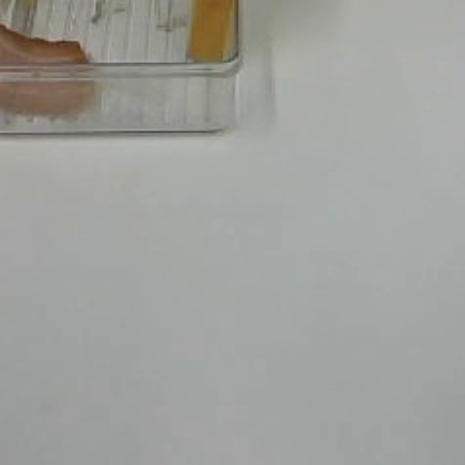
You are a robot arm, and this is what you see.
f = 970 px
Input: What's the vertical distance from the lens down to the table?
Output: It's 0.348 m up.
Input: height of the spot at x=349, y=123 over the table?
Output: Its height is 0.000 m.
